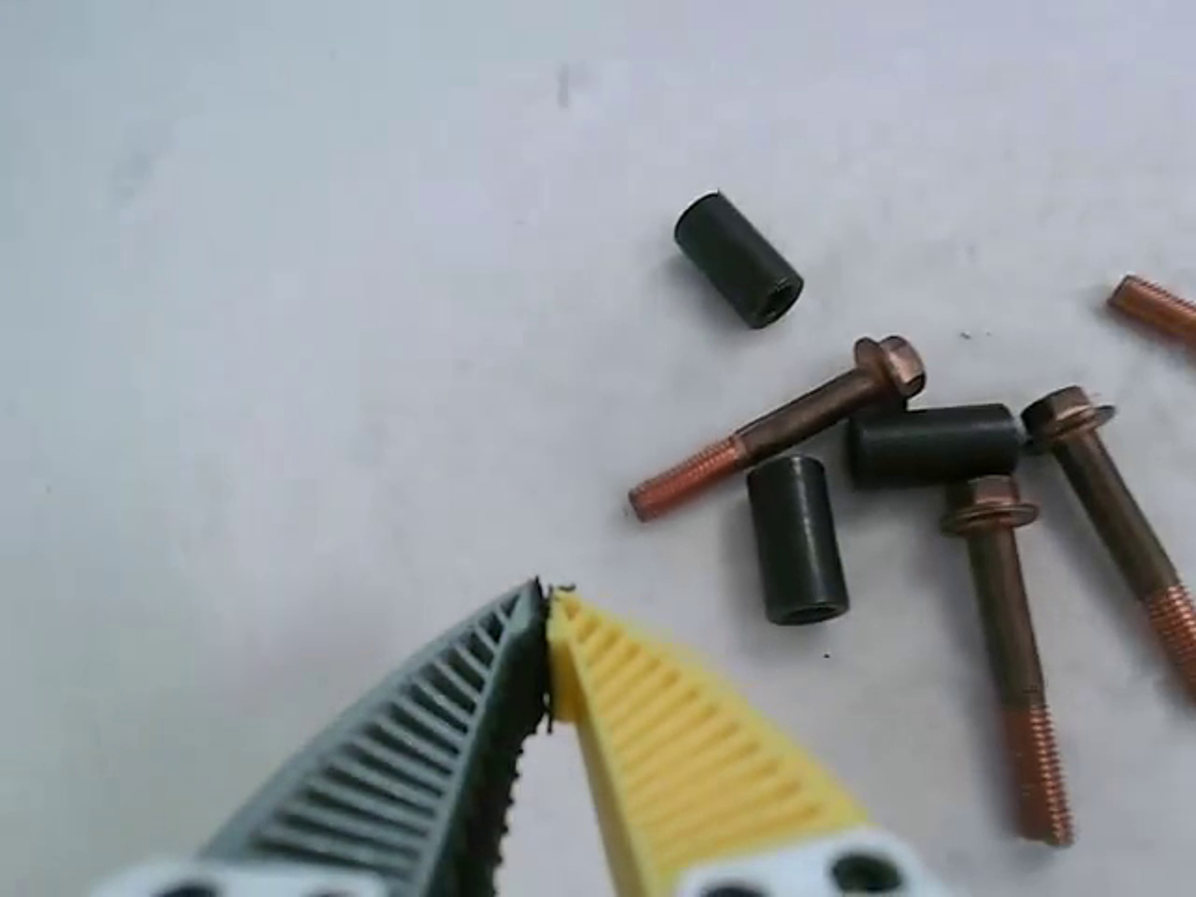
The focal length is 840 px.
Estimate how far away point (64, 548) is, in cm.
22.2
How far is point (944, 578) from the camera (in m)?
0.191
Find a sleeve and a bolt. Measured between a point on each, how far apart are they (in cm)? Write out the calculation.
Sleeve: pixel (798, 539), depth ≈ 18.2 cm
Bolt: pixel (778, 432), depth ≈ 20.0 cm
Offset across the image ≈ 2.3 cm
Depth offset = 20.0 − 18.2 = 1.8 cm
Total distance = √(offset across the image² + depth offset²) = √(2.3² + 1.8²) = 2.9 cm
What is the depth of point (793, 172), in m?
0.247
